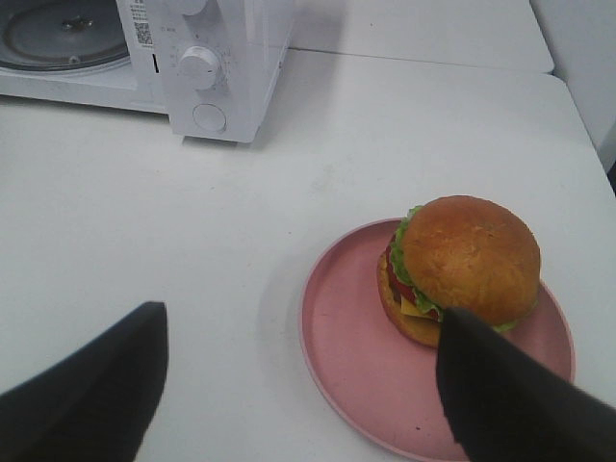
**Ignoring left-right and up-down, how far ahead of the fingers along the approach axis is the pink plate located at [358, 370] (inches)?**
7.7 inches.

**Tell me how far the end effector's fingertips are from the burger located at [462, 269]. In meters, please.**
0.215 meters.

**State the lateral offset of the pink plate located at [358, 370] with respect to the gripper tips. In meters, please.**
Right 0.042 meters.

